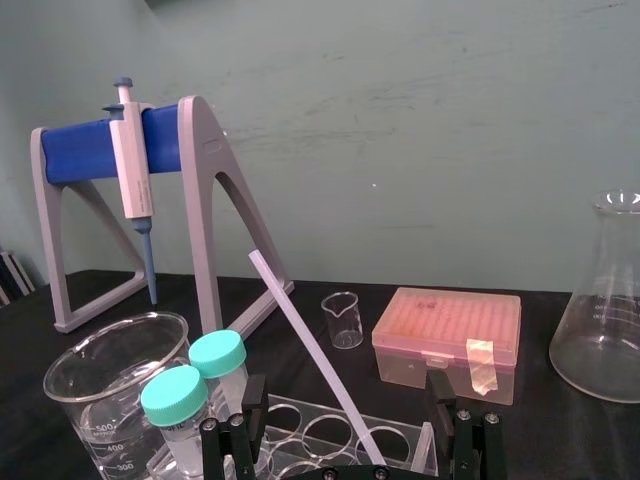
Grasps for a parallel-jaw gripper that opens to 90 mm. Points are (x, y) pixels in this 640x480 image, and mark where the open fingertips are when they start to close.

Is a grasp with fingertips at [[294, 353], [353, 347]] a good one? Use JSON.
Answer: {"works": false, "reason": "misses"}

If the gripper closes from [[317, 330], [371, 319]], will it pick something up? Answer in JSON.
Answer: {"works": true}

